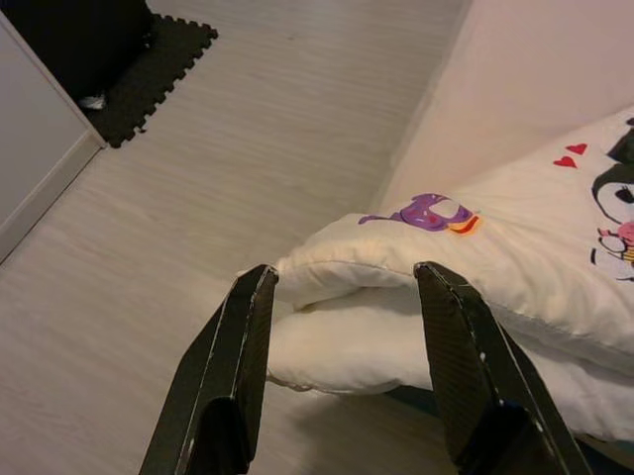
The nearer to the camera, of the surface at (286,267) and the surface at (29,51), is the surface at (286,267).
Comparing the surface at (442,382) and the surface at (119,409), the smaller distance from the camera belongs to the surface at (442,382).
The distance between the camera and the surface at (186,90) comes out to 128.0 cm.
